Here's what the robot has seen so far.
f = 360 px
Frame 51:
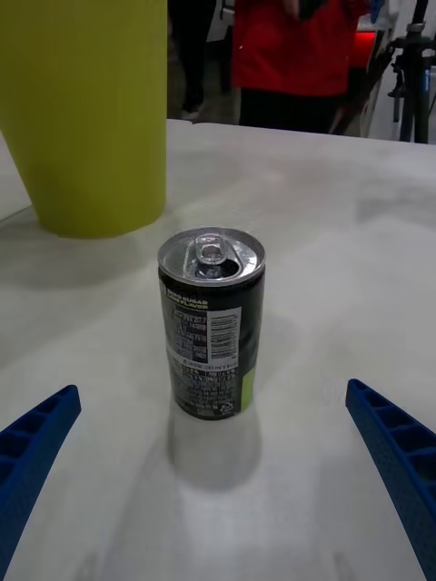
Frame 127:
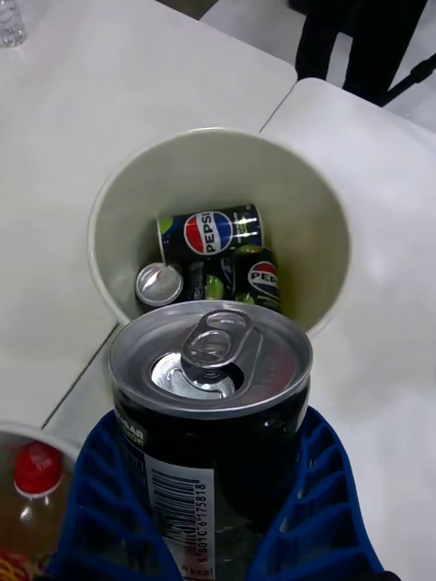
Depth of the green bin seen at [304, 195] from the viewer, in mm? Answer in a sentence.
The z-distance from the camera to the green bin seen at [304, 195] is 328 mm.

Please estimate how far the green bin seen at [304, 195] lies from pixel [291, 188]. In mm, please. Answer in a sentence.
The real-world distance between the green bin seen at [304, 195] and pixel [291, 188] is approximately 17 mm.

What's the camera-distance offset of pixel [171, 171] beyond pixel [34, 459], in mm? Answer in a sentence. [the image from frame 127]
Taking pixel [34, 459] as the reference, pixel [171, 171] is farther away by 81 mm.

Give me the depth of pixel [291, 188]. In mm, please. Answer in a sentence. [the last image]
Measured from the camera, pixel [291, 188] is 336 mm away.

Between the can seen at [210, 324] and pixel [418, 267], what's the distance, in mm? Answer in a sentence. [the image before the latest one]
The actual distance between the can seen at [210, 324] and pixel [418, 267] is close to 275 mm.

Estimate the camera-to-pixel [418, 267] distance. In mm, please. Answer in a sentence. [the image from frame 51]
Measured from the camera, pixel [418, 267] is 348 mm away.

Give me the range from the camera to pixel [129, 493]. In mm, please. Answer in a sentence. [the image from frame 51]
Looking through the camera, pixel [129, 493] is about 181 mm away.

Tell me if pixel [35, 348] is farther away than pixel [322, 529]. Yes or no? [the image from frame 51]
yes

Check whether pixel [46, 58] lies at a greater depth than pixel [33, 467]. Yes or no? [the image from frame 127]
yes

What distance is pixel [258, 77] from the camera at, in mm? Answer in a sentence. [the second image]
Seen from the camera, pixel [258, 77] lies at a depth of 653 mm.

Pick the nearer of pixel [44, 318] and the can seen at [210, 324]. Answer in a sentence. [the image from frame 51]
Pixel [44, 318] and the can seen at [210, 324] differ in depth, and the closer of them is the can seen at [210, 324].

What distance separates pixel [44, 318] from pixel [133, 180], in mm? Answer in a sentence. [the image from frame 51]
Pixel [133, 180] lies at a distance from pixel [44, 318] of about 170 mm.

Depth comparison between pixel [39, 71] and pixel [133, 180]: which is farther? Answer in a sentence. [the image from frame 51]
Of pixel [39, 71] and pixel [133, 180], the one sitting further away is pixel [133, 180].

